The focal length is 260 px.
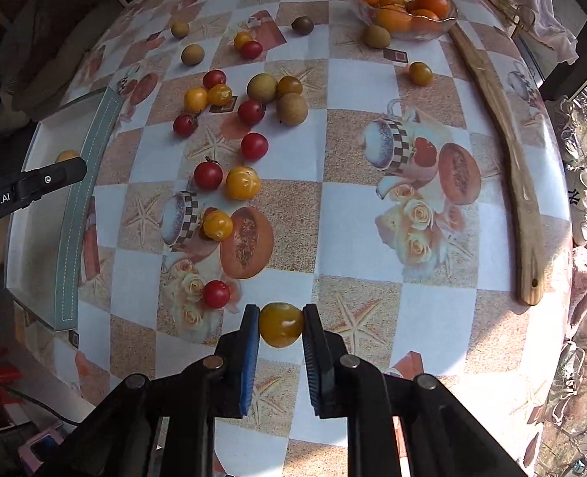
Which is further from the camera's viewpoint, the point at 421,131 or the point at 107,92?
the point at 107,92

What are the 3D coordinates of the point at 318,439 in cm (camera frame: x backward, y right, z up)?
(-15.5, 2.2, -15.5)

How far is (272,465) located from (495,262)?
0.244m

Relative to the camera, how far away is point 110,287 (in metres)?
0.206

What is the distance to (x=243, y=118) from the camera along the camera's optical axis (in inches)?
7.59

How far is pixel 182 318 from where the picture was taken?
188 millimetres

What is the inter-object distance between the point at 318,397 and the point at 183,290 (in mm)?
159

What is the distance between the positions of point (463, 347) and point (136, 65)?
0.493m

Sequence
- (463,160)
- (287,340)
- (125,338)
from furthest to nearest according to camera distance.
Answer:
(125,338), (463,160), (287,340)

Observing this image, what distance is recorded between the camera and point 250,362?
0.251 feet

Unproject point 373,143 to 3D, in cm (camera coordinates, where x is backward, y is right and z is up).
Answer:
(-18.5, 6.3, 7.4)

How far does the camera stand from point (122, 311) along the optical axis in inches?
7.86

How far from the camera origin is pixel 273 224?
188 mm

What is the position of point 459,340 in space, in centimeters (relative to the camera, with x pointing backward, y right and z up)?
(-15.2, 12.5, -7.4)

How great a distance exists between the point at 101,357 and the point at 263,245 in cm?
21.9

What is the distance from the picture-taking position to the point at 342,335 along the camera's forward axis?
0.551 ft

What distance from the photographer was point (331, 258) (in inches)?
7.00

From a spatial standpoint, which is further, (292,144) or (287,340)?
(292,144)

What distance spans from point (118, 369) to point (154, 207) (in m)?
0.169

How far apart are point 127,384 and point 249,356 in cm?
4.1

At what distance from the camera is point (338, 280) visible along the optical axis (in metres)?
0.174

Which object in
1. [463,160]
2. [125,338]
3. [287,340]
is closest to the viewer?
[287,340]

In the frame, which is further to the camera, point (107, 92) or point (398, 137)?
point (107, 92)
